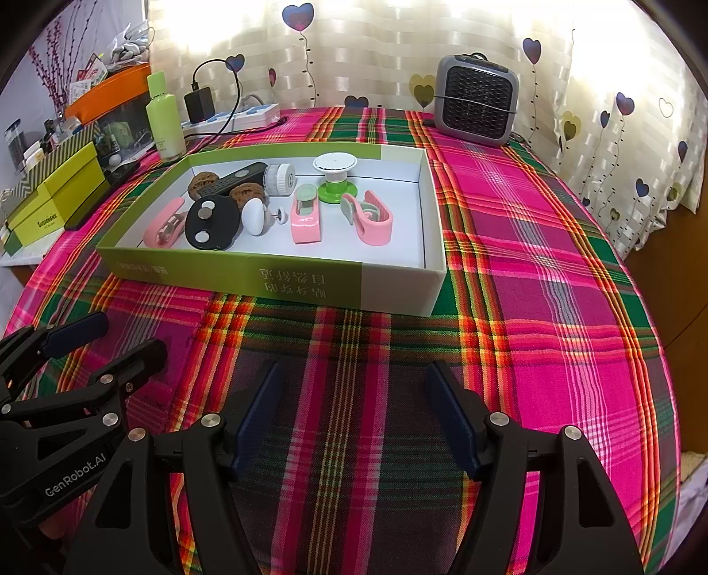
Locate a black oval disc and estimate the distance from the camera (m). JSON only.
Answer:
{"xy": [211, 221], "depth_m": 0.169}

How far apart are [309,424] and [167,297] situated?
0.412ft

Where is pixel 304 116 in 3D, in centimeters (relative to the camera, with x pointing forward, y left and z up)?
(39.3, 8.3, 31.3)

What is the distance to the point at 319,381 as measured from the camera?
12.1cm

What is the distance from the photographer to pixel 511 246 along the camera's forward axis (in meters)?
0.178

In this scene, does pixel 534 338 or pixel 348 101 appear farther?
pixel 348 101

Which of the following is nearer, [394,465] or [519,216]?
[394,465]

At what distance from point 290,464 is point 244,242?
0.477 feet

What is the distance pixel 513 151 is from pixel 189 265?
0.441 m

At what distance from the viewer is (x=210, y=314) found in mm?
143

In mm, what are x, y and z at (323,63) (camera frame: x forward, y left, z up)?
(378, 54, 448)

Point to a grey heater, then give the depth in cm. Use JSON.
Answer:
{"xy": [476, 100], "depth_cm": 26.8}

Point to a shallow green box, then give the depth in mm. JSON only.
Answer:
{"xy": [275, 277], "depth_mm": 132}

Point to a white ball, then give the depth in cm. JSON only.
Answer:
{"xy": [253, 216], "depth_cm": 16.7}

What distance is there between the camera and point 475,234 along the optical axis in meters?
0.185

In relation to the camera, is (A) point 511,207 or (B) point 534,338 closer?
(B) point 534,338

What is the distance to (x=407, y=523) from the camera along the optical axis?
0.080m

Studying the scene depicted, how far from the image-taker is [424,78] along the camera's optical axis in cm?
38.9

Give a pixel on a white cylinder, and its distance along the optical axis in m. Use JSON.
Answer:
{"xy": [280, 177], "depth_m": 0.194}

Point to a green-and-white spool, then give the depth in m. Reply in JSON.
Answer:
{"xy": [335, 177], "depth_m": 0.190}

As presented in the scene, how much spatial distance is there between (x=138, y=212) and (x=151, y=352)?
0.476ft

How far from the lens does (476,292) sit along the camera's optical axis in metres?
0.151

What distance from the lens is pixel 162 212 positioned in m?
0.171
